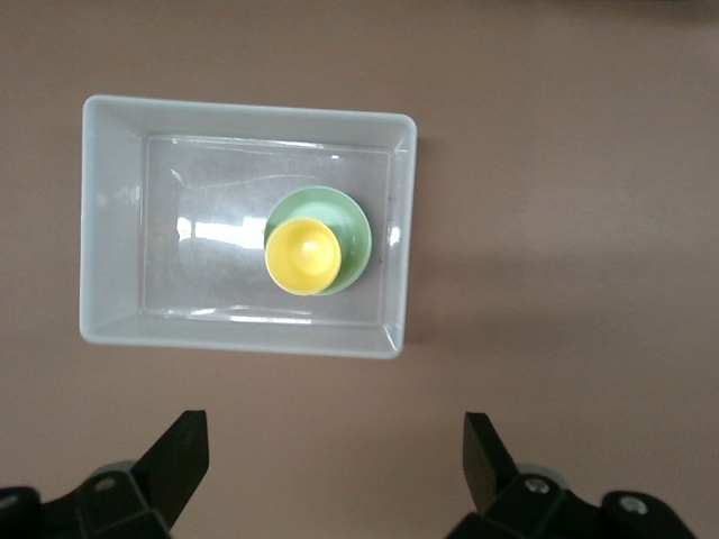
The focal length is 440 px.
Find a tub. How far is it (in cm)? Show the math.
Location: (110, 225)
Endpoints: (81, 218), (409, 239)
Size in the image = sqrt((409 - 81)**2 + (239 - 218)**2) = 329 px
Real size ~ 32.3 cm
Depth = focal length * real size / size in the image = 440 * 32.3 / 329 = 43.2 cm
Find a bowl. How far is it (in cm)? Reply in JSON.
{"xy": [351, 235], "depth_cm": 51.0}
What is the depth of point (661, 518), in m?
0.091
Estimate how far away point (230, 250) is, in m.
0.525
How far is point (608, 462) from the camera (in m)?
0.558
